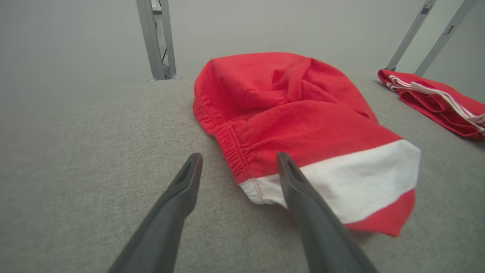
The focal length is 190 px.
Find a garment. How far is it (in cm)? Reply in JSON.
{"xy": [297, 105], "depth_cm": 11.5}
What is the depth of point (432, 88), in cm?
32.1
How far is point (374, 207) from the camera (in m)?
0.100
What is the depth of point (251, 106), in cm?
16.4
